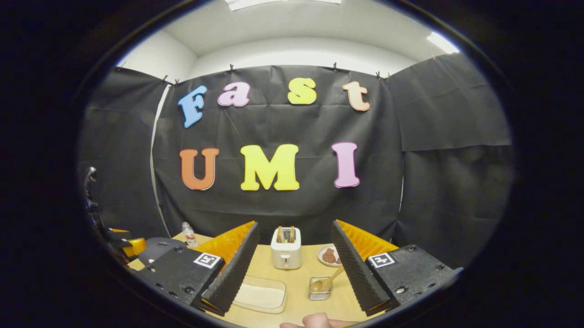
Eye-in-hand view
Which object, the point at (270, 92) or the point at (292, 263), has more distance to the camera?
the point at (270, 92)
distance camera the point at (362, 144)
roughly 876 mm
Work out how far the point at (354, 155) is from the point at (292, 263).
roughly 771 mm
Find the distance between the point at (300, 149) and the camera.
roughly 888 mm
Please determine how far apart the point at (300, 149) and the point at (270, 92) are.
roughly 510 mm
